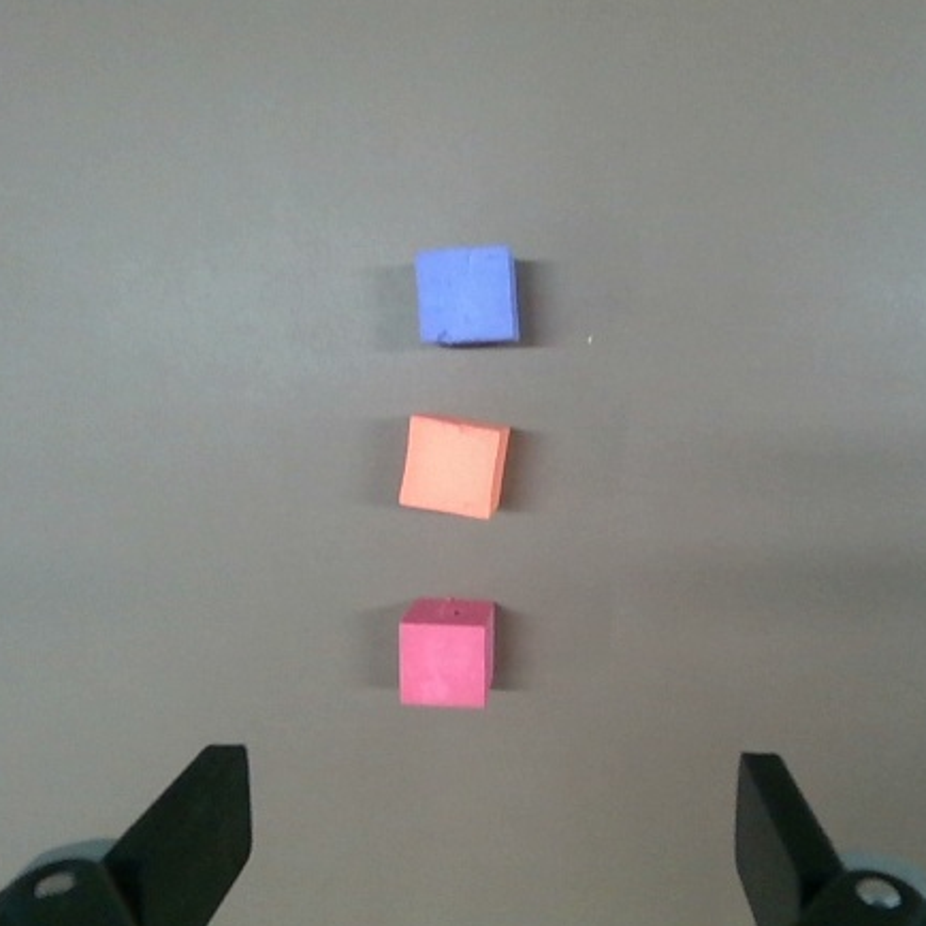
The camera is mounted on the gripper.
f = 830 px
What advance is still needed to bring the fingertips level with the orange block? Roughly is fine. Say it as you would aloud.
three hundred ninety-three millimetres
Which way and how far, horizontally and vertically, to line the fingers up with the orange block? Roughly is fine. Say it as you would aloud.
left: forty-nine millimetres; up: forty-eight millimetres
